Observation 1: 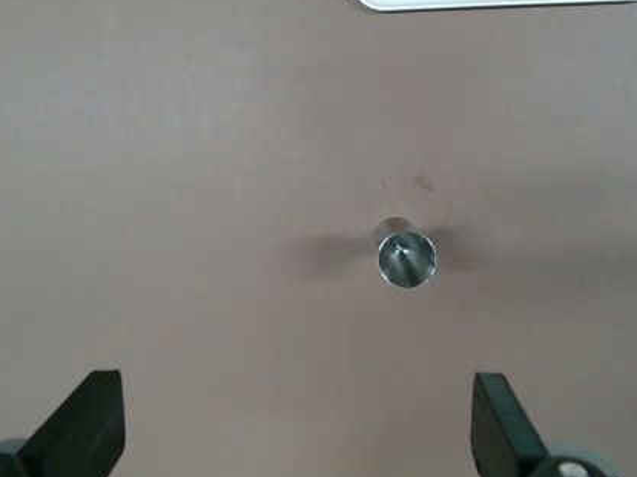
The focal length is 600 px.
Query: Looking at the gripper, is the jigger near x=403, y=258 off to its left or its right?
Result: right
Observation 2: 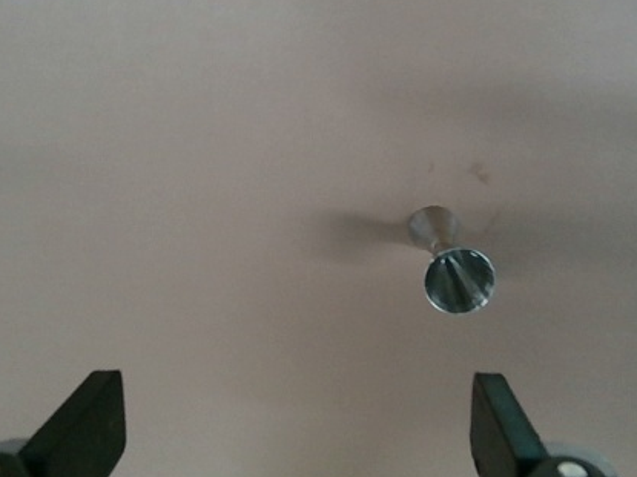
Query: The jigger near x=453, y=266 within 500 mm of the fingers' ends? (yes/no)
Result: yes
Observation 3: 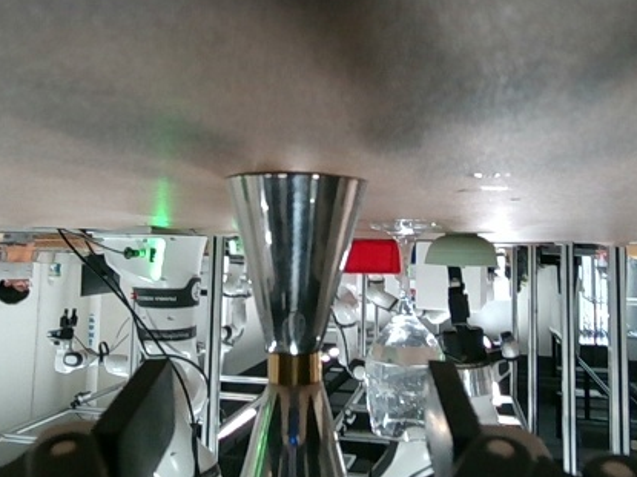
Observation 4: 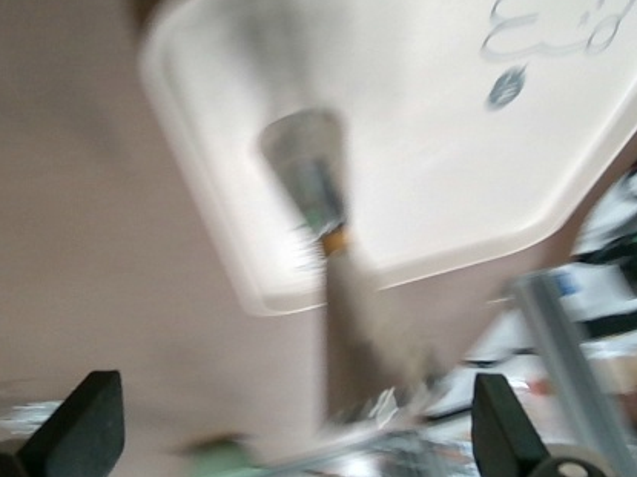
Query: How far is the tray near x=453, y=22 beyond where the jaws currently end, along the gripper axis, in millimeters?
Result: 57 mm
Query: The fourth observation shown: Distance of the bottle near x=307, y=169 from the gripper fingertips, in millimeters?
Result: 99 mm
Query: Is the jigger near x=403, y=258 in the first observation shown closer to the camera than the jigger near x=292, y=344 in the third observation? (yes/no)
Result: no
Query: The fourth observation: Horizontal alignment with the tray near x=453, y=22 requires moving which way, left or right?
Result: right
